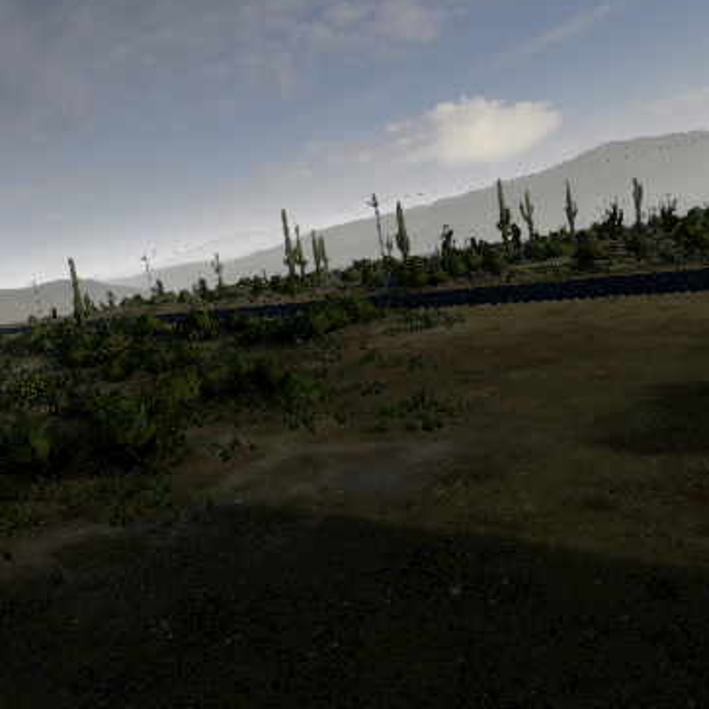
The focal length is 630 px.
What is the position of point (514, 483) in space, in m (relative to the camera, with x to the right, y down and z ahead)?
(3.00, 2.48, 13.14)

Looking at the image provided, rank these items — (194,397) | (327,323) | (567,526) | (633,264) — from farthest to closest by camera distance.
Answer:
1. (633,264)
2. (327,323)
3. (194,397)
4. (567,526)

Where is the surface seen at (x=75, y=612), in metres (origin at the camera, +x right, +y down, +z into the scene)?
(-4.69, 4.30, 10.06)

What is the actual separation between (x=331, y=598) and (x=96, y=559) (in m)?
5.31

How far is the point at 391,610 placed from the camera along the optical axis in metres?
9.30

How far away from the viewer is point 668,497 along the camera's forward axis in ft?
38.8

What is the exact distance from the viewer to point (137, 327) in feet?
166

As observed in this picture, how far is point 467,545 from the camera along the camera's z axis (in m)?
10.9

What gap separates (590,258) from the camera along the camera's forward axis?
166 feet

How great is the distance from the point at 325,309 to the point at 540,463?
2337cm

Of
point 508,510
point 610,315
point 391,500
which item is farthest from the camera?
point 610,315

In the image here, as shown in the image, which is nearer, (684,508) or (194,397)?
(684,508)

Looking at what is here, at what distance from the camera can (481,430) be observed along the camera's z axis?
54.7 feet

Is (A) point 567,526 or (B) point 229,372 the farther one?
(B) point 229,372

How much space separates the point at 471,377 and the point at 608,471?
30.4 ft

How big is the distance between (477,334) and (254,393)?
416 inches

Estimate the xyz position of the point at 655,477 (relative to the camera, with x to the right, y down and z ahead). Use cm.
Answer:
(530, 218, 1261)

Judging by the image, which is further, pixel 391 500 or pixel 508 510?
pixel 391 500

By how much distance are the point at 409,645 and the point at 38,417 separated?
24061 millimetres

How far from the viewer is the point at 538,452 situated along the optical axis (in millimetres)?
14521

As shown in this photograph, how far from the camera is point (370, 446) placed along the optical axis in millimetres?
16809

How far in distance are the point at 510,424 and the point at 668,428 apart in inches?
133

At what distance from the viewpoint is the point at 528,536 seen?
36.1ft
